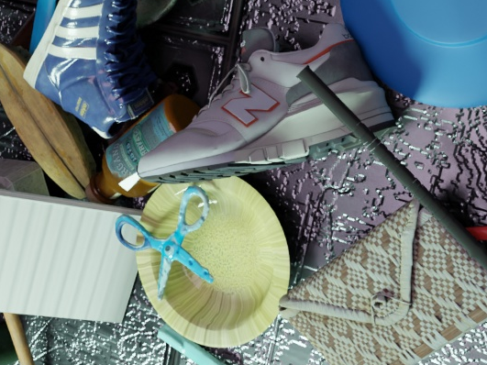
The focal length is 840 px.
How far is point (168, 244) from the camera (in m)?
0.873
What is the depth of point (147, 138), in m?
0.856
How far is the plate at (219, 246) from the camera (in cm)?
87.2
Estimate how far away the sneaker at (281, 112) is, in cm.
77.7
